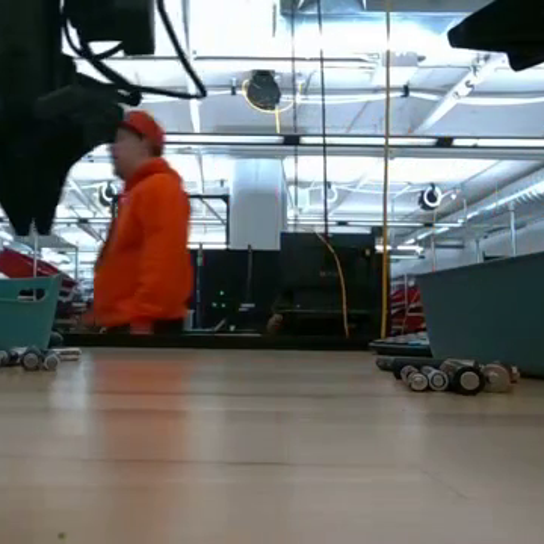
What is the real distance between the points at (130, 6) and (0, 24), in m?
0.099
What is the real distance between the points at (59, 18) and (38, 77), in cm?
5.9
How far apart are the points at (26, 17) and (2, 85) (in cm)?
5.4
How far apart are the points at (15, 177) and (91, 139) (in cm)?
8.1
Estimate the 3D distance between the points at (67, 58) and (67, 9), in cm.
3.5
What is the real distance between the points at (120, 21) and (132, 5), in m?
0.016
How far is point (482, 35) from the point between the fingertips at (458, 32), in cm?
1.7
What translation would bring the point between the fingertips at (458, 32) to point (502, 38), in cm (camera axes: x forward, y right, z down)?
0.7, 3.1, 0.0
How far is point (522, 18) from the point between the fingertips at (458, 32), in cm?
3.3
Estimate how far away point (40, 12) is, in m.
0.376
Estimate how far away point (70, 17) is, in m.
0.388
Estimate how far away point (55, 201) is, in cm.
38.8
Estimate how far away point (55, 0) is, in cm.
38.8
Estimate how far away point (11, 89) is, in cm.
37.2
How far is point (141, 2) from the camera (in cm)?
37.2
